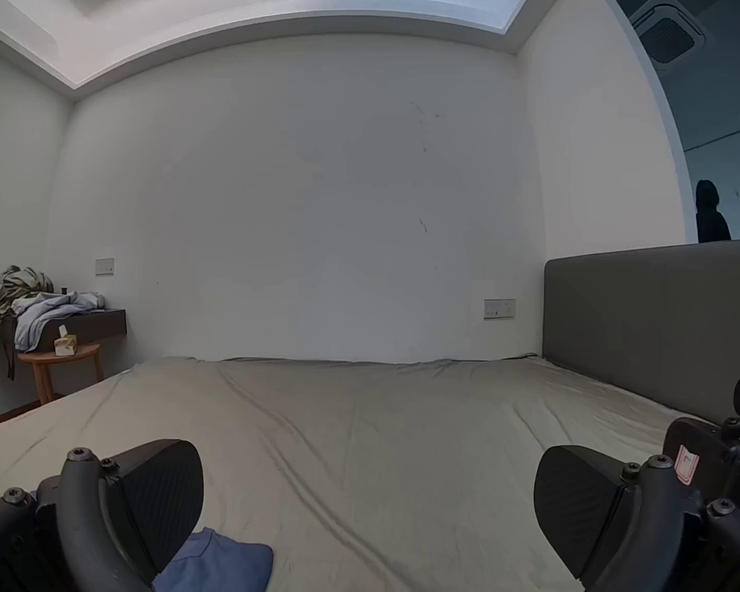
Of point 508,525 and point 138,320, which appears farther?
point 138,320

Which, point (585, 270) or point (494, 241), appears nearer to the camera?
point (585, 270)

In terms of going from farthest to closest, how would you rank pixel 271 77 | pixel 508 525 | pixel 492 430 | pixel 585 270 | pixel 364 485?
pixel 271 77
pixel 585 270
pixel 492 430
pixel 364 485
pixel 508 525

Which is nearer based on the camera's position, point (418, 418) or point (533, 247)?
point (418, 418)

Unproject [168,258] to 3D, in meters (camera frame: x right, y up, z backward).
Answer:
(-1.046, 0.195, -1.301)

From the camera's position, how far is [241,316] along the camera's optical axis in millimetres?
1336

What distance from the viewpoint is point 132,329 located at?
4.280ft

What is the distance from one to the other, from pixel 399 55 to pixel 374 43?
169 millimetres

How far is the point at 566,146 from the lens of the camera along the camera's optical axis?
1112mm

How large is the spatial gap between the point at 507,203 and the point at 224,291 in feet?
4.849

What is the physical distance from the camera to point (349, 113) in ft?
4.307

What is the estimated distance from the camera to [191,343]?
4.359 feet

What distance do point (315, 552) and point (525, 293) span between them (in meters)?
1.436

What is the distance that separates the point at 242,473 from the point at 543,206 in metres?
1.701

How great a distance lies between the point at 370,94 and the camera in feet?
4.306

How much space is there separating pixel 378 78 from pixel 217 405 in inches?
65.72

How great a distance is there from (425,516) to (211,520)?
348mm

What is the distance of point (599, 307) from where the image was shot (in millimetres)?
934

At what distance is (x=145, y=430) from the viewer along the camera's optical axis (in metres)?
0.575

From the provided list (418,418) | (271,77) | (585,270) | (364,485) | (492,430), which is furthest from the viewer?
(271,77)

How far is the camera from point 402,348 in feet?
4.516

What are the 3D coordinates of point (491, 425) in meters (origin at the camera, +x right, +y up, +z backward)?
(0.324, -0.345, -0.699)

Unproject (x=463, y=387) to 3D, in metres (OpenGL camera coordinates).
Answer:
(0.339, -0.331, -1.005)
